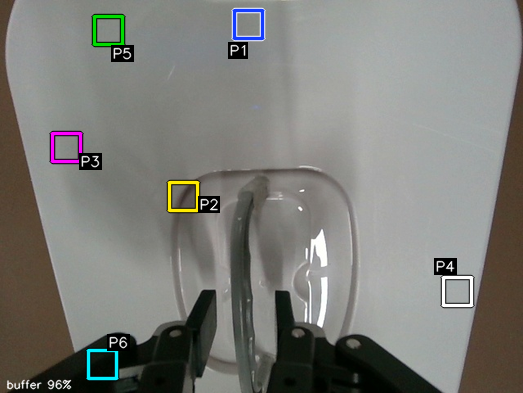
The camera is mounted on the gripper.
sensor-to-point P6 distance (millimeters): 100
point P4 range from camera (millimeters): 181
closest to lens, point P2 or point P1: point P1
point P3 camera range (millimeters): 173
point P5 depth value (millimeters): 153
